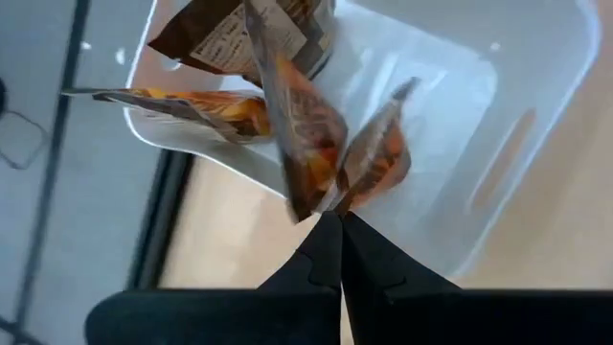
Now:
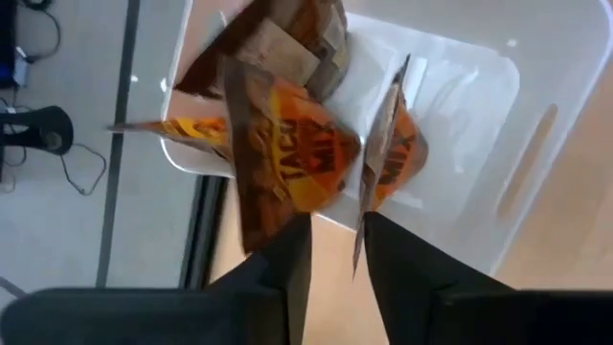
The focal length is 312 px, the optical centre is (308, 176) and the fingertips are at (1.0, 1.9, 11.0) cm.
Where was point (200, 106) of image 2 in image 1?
[169, 78]
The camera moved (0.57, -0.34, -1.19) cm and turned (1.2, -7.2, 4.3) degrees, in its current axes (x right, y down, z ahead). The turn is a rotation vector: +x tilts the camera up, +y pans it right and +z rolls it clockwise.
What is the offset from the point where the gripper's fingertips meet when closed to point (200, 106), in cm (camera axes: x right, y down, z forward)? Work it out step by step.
Same point in image 1: (169, 78)
Lens distortion: small
Without the rotation = (169, 78) rotated by (-1.2, 7.2, -4.3) degrees = (208, 98)
Shift in x = 208 - 200 = 8 px, too small to triangulate
Depth ≈ 19.7 cm
Right of the camera = (x - centre x) · depth / focal length = (200 - 308) · 19.7 / 312 = -6.8 cm
Down from the camera = (y - centre y) · depth / focal length = (106 - 176) · 19.7 / 312 = -4.4 cm
From the fingertips = (right, down, depth) - fingertips = (-6.8, -4.4, 19.7) - (1.0, 1.9, 11.0) = (-7.8, -6.3, 8.7) cm
Would closing now pinch that exact spot? no
